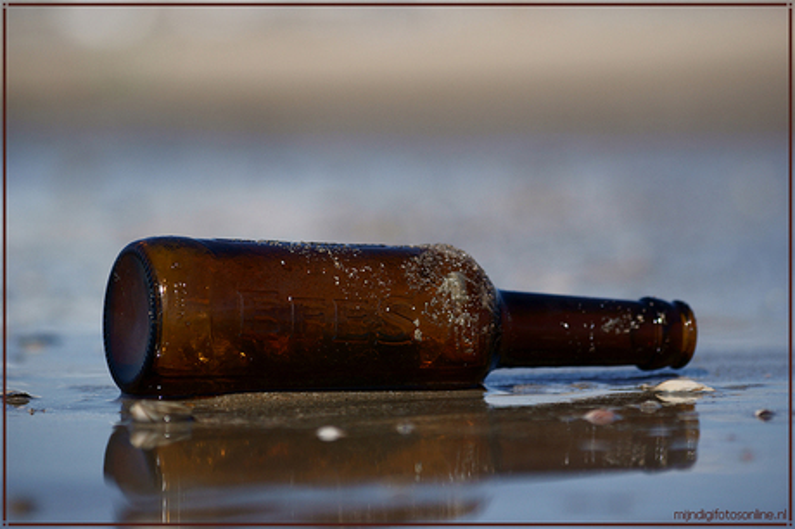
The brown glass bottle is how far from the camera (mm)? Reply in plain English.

I'd say 436 mm.

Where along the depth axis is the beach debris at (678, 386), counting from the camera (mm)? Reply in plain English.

466 mm from the camera.

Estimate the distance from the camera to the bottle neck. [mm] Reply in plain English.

484 mm, roughly.

